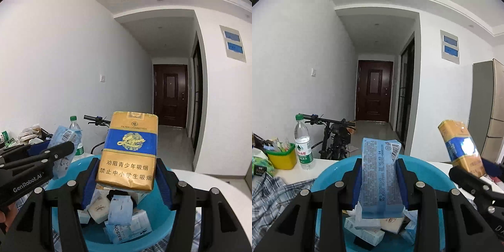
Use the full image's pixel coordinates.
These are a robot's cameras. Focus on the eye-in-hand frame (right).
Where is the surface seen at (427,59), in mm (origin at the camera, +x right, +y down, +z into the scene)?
(651, -893, 1311)

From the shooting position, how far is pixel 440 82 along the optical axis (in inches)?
55.28

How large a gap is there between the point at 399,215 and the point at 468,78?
2082 millimetres

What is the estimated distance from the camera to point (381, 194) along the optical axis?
9.5 centimetres

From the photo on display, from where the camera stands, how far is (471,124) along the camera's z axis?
1522 mm

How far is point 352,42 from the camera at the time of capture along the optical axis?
2.60 m

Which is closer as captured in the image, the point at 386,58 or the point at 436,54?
the point at 436,54

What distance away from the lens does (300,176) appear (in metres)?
0.37

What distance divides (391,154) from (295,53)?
48.08 inches

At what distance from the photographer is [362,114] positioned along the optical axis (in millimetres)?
4036

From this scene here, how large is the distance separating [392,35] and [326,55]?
1740 mm

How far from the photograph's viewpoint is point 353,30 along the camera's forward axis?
196.7cm

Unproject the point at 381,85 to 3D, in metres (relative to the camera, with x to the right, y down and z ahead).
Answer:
(0.116, -1.332, 3.785)

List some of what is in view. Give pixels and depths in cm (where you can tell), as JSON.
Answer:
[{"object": "checked cloth", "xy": [261, 196]}, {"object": "bicycle", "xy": [335, 135], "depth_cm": 134.8}, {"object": "hallway door", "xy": [374, 91], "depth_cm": 382.7}, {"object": "water bottle", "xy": [303, 143]}, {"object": "pale blue packet", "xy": [381, 174], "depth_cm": 10.6}]

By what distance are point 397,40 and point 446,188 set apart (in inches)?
127.66

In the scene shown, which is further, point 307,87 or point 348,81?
point 348,81

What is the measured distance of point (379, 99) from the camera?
3.91m

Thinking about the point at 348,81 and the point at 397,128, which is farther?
the point at 397,128
